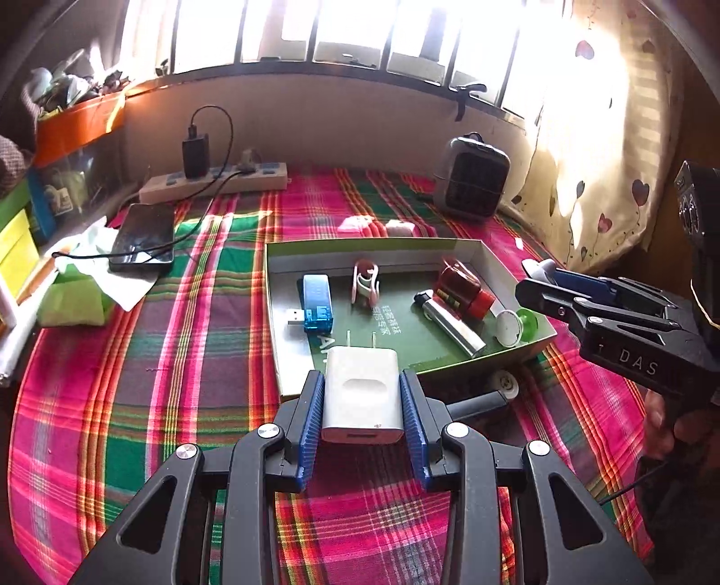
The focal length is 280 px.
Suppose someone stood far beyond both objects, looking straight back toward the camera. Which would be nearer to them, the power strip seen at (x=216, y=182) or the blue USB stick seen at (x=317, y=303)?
The power strip.
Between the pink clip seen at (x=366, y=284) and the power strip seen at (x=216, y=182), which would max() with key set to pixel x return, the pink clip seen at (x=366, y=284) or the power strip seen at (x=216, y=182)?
The pink clip.
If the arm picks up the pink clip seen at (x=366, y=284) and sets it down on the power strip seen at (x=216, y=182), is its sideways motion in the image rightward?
No.
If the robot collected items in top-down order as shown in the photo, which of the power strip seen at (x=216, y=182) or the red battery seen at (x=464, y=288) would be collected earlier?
The power strip.
